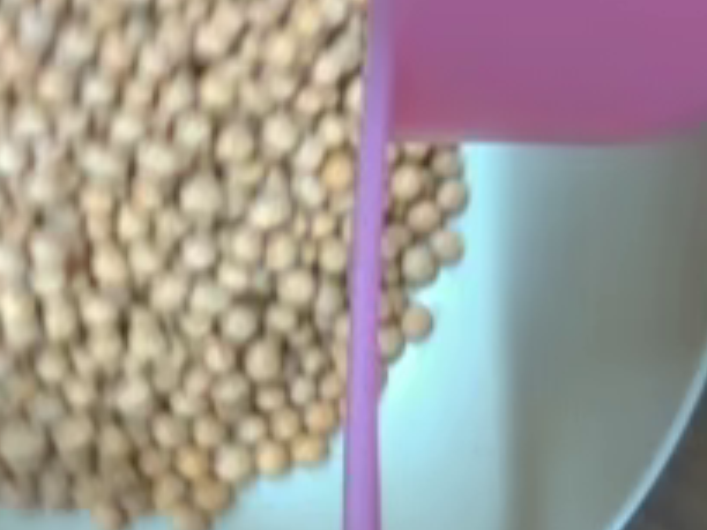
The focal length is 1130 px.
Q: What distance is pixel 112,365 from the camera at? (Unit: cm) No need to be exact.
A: I'd estimate 19 cm.
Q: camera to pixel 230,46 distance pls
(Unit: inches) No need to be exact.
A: Its depth is about 8 in.
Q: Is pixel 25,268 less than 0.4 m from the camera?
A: yes
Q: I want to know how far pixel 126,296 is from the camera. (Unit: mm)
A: Depth: 193 mm.
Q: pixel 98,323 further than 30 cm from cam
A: no
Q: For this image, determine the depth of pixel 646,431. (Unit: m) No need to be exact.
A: Somewhere near 0.16 m.
